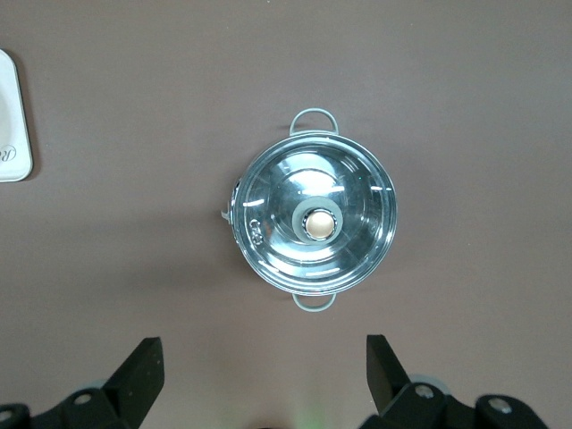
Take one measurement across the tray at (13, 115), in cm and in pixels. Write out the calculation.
Real size ≈ 18.7 cm
Edges: (16, 71), (16, 181)
Size in pixels = 181 − 71 = 110 px
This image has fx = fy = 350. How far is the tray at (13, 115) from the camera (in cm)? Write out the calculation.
Distance = focal length × real size / size in pixels = 350 × 18.7 / 110 = 59.5 cm
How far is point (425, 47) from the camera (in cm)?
59.4
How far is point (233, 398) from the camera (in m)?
0.693
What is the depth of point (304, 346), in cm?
68.0
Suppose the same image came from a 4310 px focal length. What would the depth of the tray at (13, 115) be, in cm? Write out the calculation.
Distance = focal length × real size / size in pixels = 4310 × 18.7 / 110 = 732.7 cm
